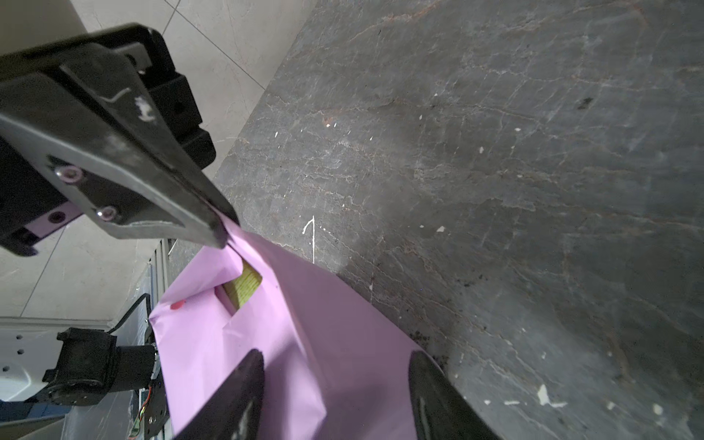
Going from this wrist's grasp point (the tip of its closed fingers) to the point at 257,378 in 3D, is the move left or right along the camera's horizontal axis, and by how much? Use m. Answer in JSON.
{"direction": "left", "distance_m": 0.026}

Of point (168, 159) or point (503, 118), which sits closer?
point (168, 159)

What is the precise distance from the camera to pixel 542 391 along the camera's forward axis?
140 millimetres

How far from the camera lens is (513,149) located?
187 mm

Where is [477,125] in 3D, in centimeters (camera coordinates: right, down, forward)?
(12.0, -7.5, 21.0)

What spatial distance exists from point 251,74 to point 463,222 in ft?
1.890

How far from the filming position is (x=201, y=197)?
87 millimetres

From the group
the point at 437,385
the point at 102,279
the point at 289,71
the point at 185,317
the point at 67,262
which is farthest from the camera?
the point at 102,279

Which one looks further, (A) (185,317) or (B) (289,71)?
(B) (289,71)

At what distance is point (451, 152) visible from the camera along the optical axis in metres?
0.218

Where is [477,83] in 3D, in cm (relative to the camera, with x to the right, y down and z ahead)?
(12.7, -11.6, 22.2)

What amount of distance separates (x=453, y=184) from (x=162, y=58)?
21.0 centimetres

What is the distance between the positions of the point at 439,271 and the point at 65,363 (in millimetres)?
483

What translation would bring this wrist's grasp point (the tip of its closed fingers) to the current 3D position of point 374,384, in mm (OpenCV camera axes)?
(17, 14, 8)

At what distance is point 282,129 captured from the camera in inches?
16.69

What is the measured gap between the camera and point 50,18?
9.7 centimetres

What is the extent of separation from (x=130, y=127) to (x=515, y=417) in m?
0.232

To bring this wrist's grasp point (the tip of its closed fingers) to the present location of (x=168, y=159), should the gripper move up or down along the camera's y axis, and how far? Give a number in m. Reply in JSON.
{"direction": "up", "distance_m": 0.071}

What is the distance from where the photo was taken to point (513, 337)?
15.5 cm

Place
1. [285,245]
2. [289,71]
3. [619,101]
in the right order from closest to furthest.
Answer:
[619,101]
[285,245]
[289,71]

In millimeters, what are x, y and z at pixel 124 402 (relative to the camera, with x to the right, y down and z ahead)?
(-413, 333, 478)

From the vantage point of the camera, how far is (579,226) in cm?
15.1

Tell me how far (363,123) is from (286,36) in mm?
421

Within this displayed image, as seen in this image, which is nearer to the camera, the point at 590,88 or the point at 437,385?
the point at 437,385

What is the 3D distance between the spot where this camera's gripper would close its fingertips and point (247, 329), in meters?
0.037

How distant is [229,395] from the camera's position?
0.071 meters

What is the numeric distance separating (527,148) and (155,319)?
10.63 inches
